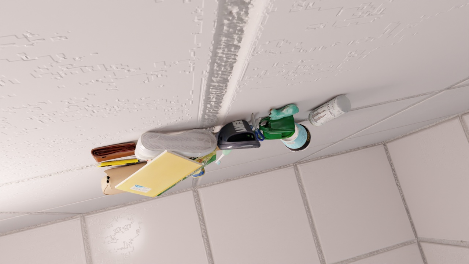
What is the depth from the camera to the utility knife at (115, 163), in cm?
115.5
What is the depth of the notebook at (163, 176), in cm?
95.0
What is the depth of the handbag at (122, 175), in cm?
127.5
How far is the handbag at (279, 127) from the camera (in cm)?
110.0
